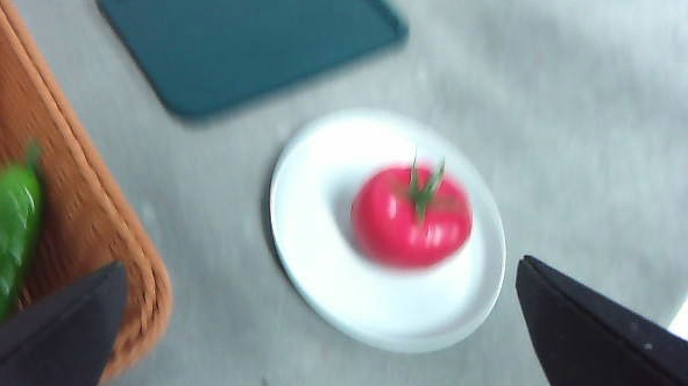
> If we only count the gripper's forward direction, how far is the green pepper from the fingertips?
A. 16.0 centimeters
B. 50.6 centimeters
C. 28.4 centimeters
A. 16.0 centimeters
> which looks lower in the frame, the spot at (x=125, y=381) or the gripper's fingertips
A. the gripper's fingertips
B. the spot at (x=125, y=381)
B. the spot at (x=125, y=381)
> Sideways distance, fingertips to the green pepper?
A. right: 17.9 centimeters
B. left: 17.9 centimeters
B. left: 17.9 centimeters
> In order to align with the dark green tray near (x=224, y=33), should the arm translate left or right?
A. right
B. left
B. left
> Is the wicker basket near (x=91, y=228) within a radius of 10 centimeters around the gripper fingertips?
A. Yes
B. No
B. No
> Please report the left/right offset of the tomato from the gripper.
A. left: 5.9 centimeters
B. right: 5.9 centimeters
B. right: 5.9 centimeters
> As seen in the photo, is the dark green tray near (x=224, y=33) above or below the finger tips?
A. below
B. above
B. above
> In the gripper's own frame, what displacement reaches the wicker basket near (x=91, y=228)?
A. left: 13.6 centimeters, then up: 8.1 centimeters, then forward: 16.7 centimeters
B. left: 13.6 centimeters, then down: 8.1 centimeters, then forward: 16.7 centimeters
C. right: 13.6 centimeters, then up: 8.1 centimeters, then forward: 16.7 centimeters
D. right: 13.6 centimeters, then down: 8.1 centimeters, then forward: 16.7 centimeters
B. left: 13.6 centimeters, then down: 8.1 centimeters, then forward: 16.7 centimeters
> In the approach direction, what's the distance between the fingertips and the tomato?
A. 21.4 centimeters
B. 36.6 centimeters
A. 21.4 centimeters
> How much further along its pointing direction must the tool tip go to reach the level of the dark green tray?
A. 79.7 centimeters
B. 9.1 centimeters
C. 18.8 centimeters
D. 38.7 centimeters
D. 38.7 centimeters
